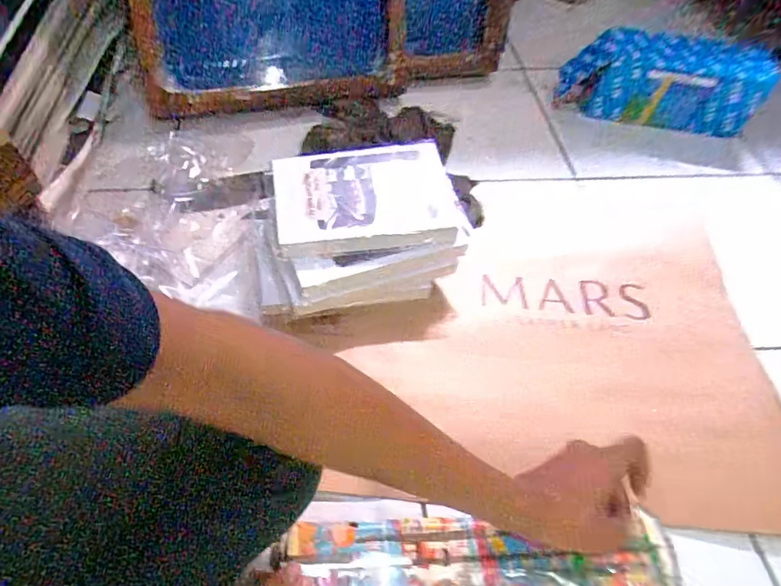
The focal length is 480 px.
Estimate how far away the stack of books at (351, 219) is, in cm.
57.6
